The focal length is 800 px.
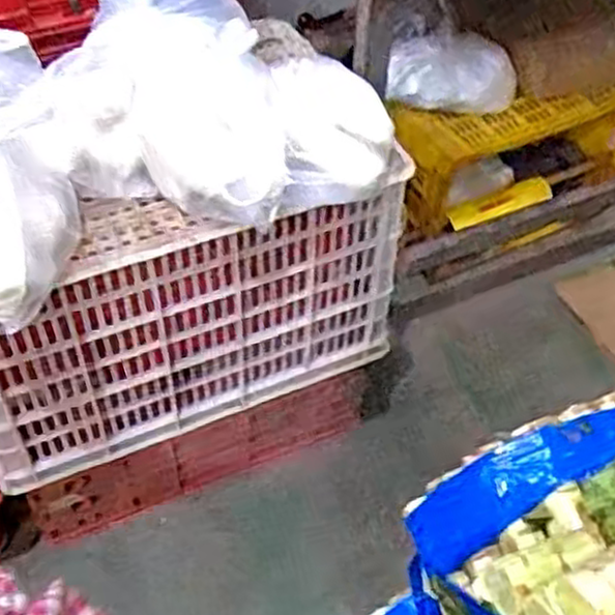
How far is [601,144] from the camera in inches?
83.79

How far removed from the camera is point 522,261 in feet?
7.450

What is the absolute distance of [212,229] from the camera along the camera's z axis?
3.399ft

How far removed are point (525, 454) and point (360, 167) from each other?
1.471 ft

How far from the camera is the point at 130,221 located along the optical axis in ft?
3.370

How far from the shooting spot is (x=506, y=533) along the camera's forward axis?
0.786 meters

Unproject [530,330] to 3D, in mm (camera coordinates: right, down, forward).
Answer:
(492, 51, 1805)

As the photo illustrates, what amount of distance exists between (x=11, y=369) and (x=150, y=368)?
21.3 centimetres

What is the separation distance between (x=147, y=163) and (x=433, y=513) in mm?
551

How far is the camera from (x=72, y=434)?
1.184 meters

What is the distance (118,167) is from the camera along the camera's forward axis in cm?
102.6

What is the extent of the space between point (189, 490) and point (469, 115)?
1062 millimetres

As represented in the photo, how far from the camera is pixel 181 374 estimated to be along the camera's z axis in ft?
4.027

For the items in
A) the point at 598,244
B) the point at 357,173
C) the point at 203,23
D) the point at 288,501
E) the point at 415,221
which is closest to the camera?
the point at 357,173

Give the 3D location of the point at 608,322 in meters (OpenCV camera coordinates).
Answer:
(0.738, 0.036, 2.018)

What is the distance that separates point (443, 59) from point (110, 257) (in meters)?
1.134

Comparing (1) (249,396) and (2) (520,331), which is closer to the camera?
(1) (249,396)

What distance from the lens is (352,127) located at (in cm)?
112.2

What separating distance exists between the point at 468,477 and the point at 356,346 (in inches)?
24.40

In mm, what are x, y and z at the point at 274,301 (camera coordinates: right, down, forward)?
(-50, -9, 1221)

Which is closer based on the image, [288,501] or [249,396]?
[249,396]

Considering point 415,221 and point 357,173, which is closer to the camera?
point 357,173

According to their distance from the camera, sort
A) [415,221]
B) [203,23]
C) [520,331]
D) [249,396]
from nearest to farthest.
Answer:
[203,23] < [249,396] < [520,331] < [415,221]
